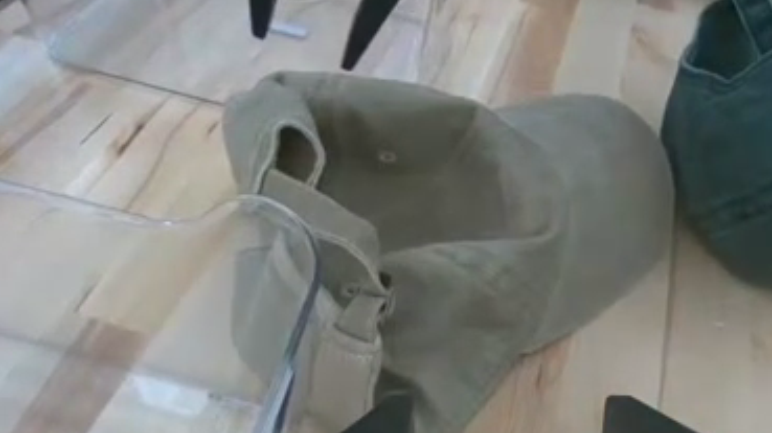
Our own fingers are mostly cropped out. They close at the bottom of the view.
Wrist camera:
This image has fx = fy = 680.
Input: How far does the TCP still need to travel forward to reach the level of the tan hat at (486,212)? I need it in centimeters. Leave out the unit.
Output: 21.6
